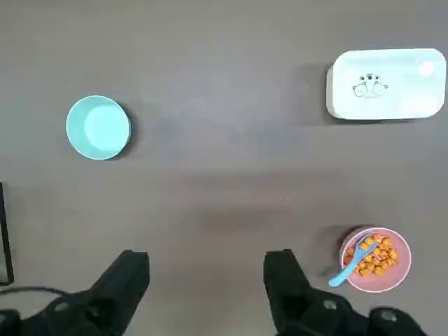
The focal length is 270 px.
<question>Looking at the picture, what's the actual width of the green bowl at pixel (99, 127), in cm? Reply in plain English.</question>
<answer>I'd estimate 12.4 centimeters.</answer>
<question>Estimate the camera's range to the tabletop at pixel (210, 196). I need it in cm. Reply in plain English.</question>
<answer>The camera is 56.8 centimeters from the tabletop at pixel (210, 196).</answer>
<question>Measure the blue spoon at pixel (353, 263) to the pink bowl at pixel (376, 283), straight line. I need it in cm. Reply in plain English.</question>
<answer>I'd say 7.0 centimeters.</answer>
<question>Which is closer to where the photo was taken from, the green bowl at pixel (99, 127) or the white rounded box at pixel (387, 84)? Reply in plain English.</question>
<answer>I'd say the white rounded box.</answer>
